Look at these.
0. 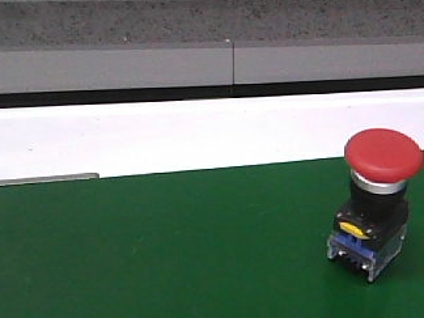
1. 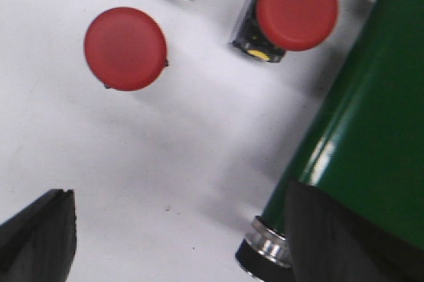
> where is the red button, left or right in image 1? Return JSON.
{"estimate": "left"}
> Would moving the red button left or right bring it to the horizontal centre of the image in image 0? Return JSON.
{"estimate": "left"}
